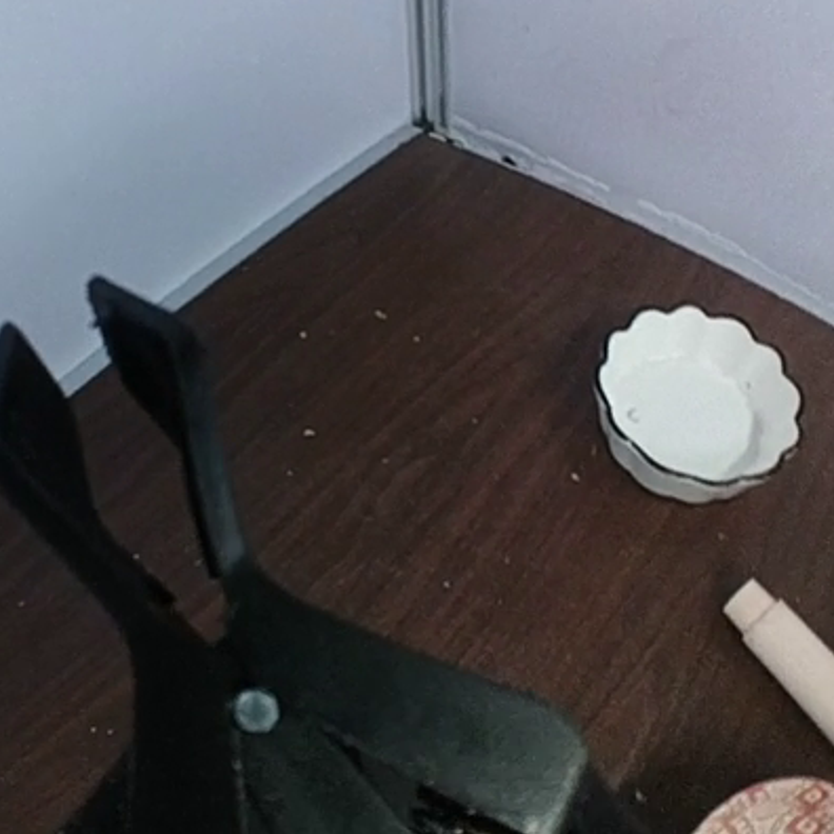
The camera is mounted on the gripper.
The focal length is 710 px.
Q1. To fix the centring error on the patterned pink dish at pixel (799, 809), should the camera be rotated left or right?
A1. right

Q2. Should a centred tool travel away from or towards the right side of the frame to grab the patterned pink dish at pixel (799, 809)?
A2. towards

